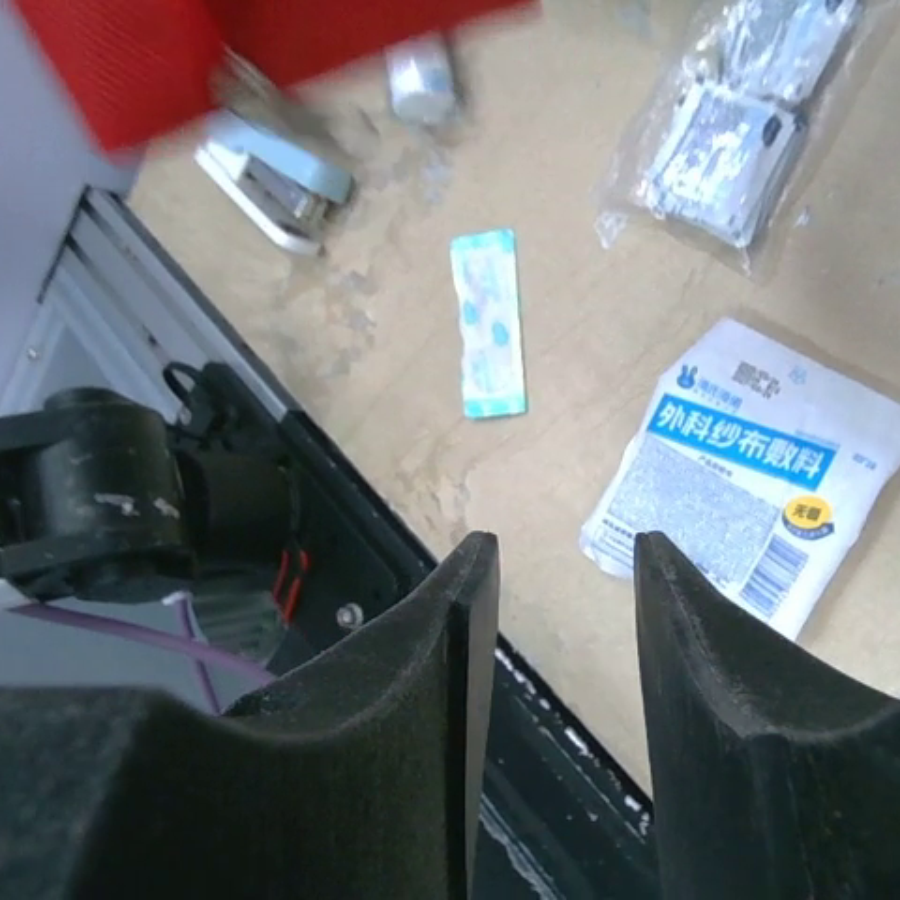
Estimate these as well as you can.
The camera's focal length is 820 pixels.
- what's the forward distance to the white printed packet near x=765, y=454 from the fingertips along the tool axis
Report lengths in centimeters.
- about 11.1 cm
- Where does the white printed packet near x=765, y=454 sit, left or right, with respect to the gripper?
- right
